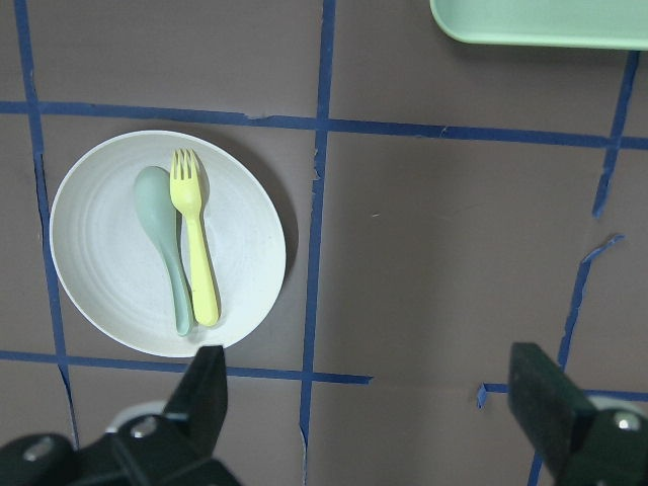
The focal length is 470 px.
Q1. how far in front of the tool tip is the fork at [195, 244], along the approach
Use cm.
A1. 24.5 cm.

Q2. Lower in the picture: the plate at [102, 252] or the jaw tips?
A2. The jaw tips.

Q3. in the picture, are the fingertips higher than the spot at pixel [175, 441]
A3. Yes.

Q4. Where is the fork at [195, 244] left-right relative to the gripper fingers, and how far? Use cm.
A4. 13.3 cm left.

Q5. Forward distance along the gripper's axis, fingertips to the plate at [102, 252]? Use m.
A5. 0.252 m.

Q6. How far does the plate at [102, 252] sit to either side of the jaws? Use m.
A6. 0.219 m left.

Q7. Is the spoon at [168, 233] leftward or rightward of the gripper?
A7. Left.

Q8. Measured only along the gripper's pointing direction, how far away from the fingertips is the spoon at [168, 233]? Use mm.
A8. 243 mm.

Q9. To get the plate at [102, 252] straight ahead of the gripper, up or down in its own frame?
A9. Down.

